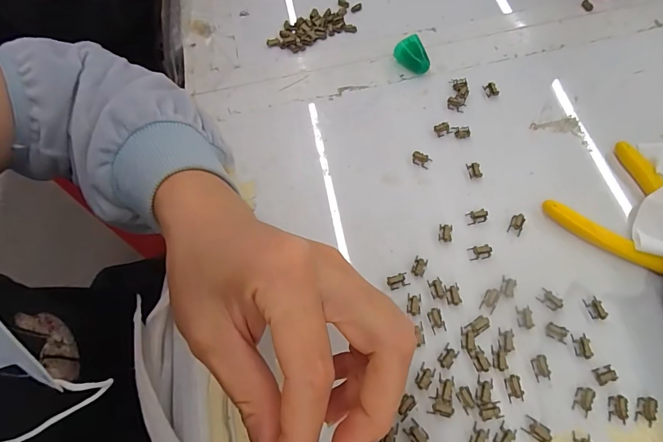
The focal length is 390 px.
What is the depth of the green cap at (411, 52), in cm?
33.0
